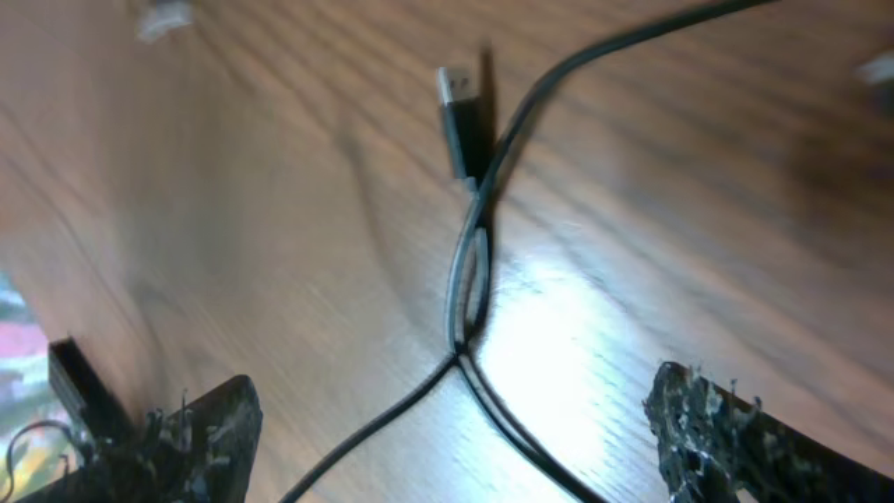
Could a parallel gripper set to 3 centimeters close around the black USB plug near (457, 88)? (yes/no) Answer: yes
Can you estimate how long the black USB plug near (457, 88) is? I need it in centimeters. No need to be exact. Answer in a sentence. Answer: The longest visible dimension of the black USB plug near (457, 88) is 5 centimeters.
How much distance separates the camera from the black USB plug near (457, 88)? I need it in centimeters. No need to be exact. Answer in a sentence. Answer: The black USB plug near (457, 88) sits 18 centimeters from the camera.
